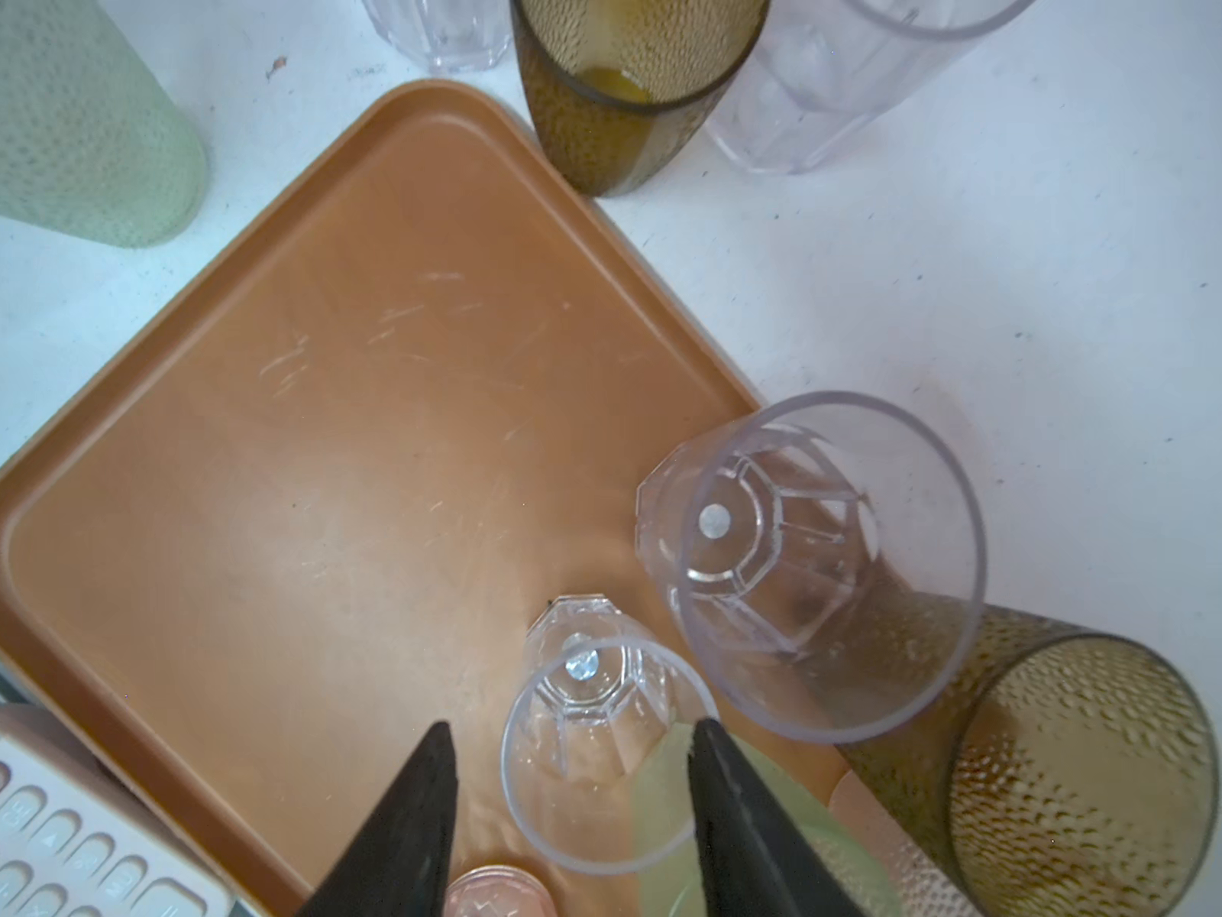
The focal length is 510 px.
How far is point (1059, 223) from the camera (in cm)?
23.3
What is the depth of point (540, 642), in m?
0.211
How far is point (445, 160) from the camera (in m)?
0.207
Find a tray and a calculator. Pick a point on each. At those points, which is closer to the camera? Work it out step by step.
Tray: pixel (261, 562), depth ≈ 20.5 cm
Calculator: pixel (1, 829), depth ≈ 17.8 cm
Compare the depths: 17.8 < 20.5
Closer: calculator
